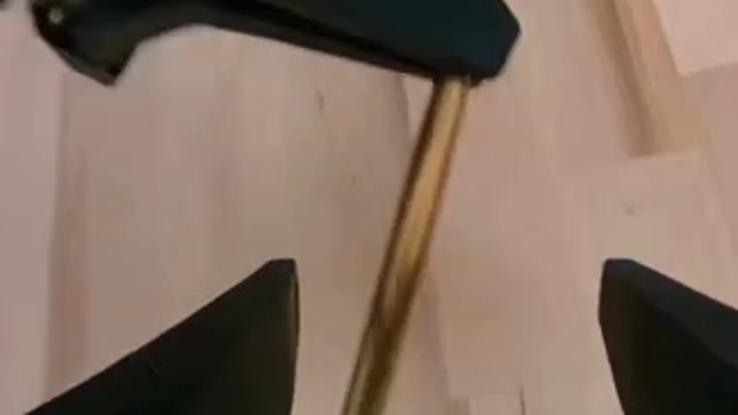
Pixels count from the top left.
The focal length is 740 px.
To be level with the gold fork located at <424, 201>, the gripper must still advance 0.9 in.
